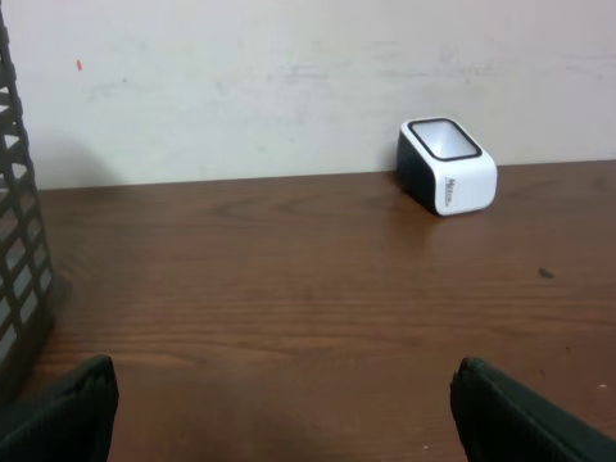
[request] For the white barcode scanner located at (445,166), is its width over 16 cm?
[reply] no
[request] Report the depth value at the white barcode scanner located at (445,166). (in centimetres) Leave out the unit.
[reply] 48.3
